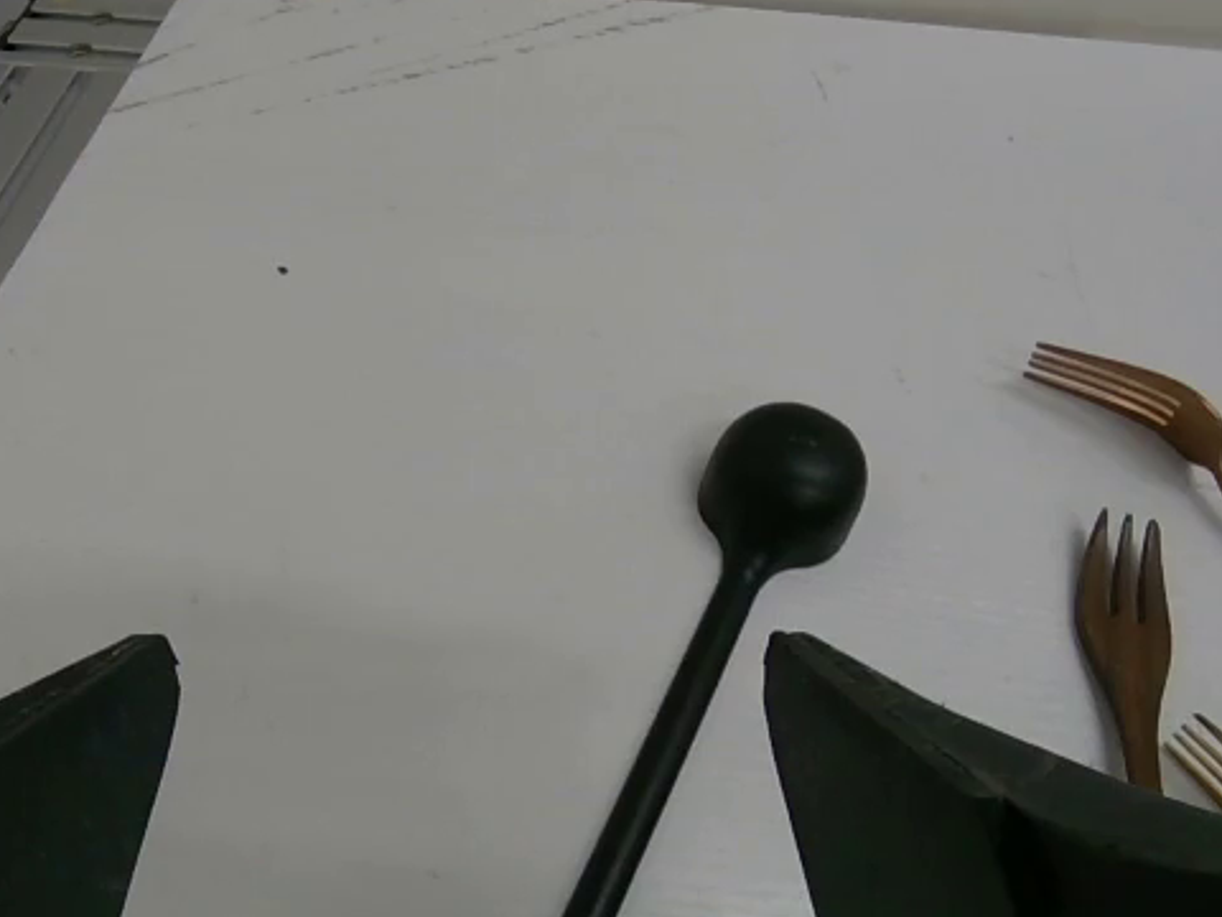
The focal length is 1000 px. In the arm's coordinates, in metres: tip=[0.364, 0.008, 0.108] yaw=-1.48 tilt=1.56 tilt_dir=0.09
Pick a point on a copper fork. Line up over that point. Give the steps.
Copper fork: at (1151, 398)
Spot straight below the gripper: (464, 883)
Offset right in the picture ~ 0.211 m
Offset up in the picture ~ 0.146 m
Picture right, in the arm's axes = (cos(yaw), sin(yaw)) = (cos(-1.48), sin(-1.48)) = (0.091, -0.996)
Picture up, in the arm's axes = (-sin(yaw), cos(yaw)) = (0.996, 0.091)
Move = offset right * picture right + offset up * picture up = 0.211 * (0.091, -0.996) + 0.146 * (0.996, 0.091) = (0.165, -0.197) m
New position = tip + move = (0.364, 0.008) + (0.165, -0.197) = (0.529, -0.189) m
Distance to move = sqrt(0.165**2 + (-0.197)**2) = 0.257 m
Lined up already (within 0.02 m)? 0.257 >= 0.02, so no
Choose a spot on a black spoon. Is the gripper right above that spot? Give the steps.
Black spoon: at (785, 480)
Spot straight below the gripper: (464, 883)
Offset right in the picture ~ 0.084 m
Offset up in the picture ~ 0.100 m
Picture right, in the arm's axes = (cos(yaw), sin(yaw)) = (cos(-1.48), sin(-1.48)) = (0.091, -0.996)
Picture up, in the arm's axes = (-sin(yaw), cos(yaw)) = (0.996, 0.091)
Move = offset right * picture right + offset up * picture up = 0.084 * (0.091, -0.996) + 0.100 * (0.996, 0.091) = (0.107, -0.075) m
New position = tip + move = (0.364, 0.008) + (0.107, -0.075) = (0.471, -0.067) m
Distance to move = sqrt(0.107**2 + (-0.075)**2) = 0.131 m
Lined up (within 0.02 m)? 0.131 >= 0.02, so no
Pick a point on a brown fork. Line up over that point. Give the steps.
Brown fork: at (1123, 627)
Spot straight below the gripper: (464, 883)
Offset right in the picture ~ 0.177 m
Offset up in the picture ~ 0.067 m
Picture right, in the arm's axes = (cos(yaw), sin(yaw)) = (cos(-1.48), sin(-1.48)) = (0.091, -0.996)
Picture up, in the arm's axes = (-sin(yaw), cos(yaw)) = (0.996, 0.091)
Move = offset right * picture right + offset up * picture up = 0.177 * (0.091, -0.996) + 0.067 * (0.996, 0.091) = (0.083, -0.170) m
New position = tip + move = (0.364, 0.008) + (0.083, -0.170) = (0.447, -0.162) m
Distance to move = sqrt(0.083**2 + (-0.170)**2) = 0.189 m
Lined up already (within 0.02 m)? 0.189 >= 0.02, so no
